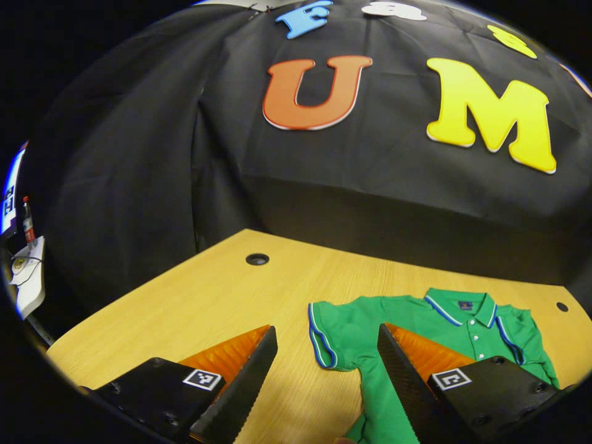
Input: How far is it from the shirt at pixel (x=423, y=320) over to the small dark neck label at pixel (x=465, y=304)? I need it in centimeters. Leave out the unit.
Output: 10.9
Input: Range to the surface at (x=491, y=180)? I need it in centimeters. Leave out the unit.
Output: 25.1
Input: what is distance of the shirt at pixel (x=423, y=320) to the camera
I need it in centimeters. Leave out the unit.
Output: 22.6
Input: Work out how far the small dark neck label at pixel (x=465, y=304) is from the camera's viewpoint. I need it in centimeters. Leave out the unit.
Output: 23.1
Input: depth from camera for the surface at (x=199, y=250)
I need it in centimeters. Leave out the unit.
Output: 67.0
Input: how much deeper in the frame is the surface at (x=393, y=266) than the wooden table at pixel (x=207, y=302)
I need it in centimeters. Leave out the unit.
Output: 11.7
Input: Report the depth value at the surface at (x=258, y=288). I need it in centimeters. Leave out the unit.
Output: 32.7
